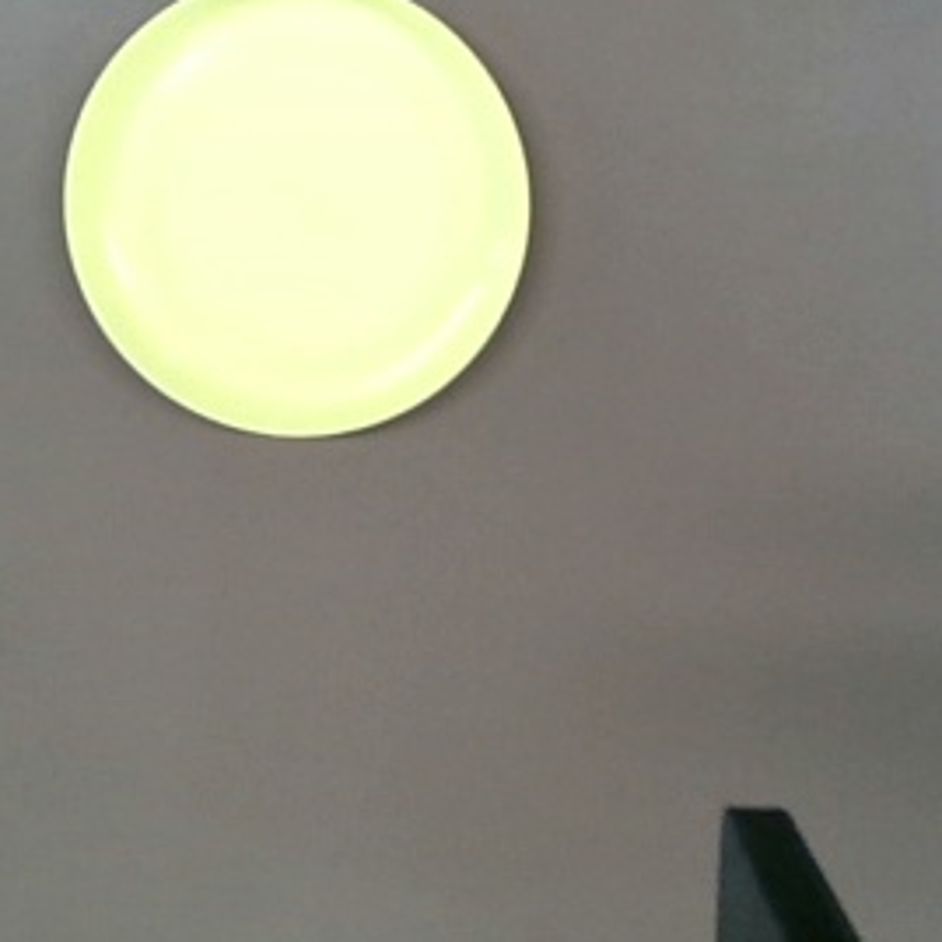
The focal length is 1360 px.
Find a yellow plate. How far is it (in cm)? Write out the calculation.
Location: (295, 166)
Edge pixels: (64, 204), (527, 204)
Apparent span = 527 - 64 = 463 px
Physical span ~ 18.4 cm
Depth = focal length * physical span / apparent span = 1360 * 18.4 / 463 = 54.0 cm
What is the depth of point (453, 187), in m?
0.54
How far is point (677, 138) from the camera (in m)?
0.54
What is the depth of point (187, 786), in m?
0.59
